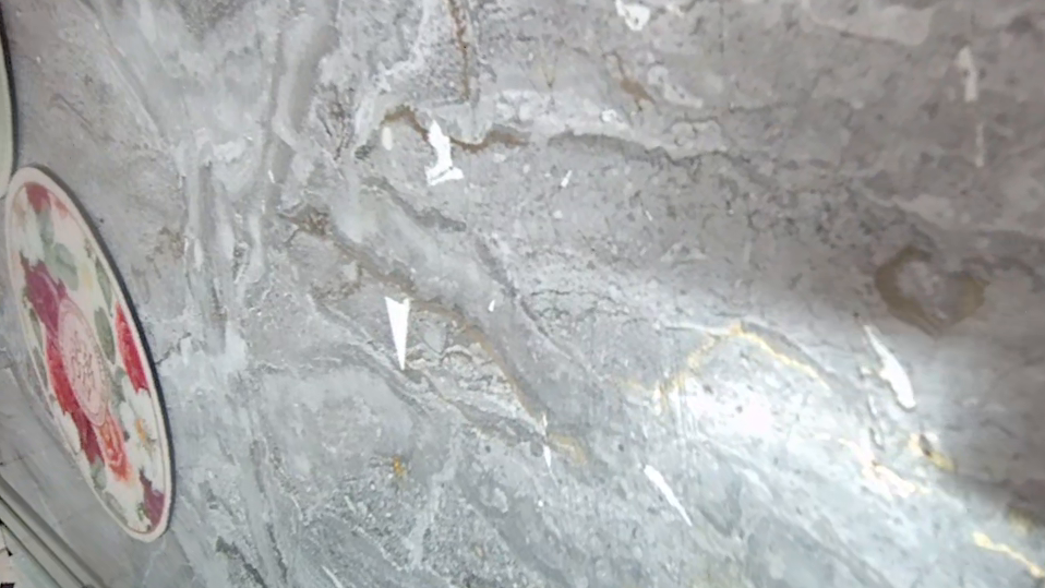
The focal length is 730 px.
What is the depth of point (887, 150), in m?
0.106
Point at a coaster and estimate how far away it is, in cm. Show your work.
Position in the image: (88, 361)
Opposite edges: (17, 172), (153, 539)
Size in pixels = √((153 - 17)² + (539 - 172)²) = 391 px
Actual size ≈ 18.1 cm
Distance from the camera = focal length × actual size / size in pixels = 730 × 18.1 / 391 = 33.8 cm
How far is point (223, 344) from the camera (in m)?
0.264
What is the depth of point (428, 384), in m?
0.191
